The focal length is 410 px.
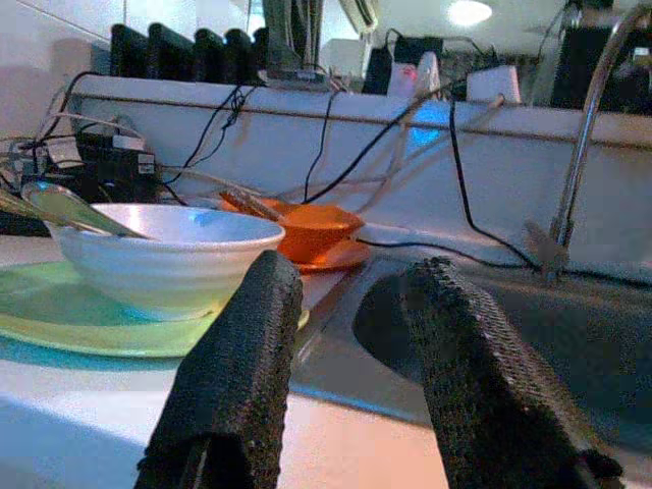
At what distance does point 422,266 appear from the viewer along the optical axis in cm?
10.0

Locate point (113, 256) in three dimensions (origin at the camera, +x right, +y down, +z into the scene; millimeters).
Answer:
(-119, 10, 229)

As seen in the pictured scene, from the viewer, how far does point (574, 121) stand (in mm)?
554

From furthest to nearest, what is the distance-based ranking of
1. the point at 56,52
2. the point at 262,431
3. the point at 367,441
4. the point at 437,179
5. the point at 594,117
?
1. the point at 56,52
2. the point at 437,179
3. the point at 594,117
4. the point at 367,441
5. the point at 262,431

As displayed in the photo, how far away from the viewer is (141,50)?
2.667ft

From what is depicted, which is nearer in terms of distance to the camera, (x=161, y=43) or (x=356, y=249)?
(x=356, y=249)

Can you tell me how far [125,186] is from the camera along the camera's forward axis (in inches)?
26.42

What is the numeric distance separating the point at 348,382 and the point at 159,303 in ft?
0.417

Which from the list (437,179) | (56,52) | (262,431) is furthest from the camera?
(56,52)

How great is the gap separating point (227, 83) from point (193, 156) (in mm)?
153

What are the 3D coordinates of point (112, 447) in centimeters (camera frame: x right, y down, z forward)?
(-9.5, 9.3, 18.2)

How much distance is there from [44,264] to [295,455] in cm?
27.5

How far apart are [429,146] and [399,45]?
0.189m

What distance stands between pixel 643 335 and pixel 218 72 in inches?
31.16

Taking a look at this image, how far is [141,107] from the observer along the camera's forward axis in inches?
30.02

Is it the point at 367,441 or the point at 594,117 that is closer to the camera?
the point at 367,441

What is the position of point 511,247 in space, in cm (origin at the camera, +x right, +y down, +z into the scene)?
(27.2, 1.2, 59.6)

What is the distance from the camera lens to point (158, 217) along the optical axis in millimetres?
360

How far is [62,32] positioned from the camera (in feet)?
2.509

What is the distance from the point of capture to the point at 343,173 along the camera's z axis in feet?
1.950

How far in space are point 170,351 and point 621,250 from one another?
0.628m

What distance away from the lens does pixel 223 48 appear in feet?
2.517

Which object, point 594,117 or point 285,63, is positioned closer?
point 594,117
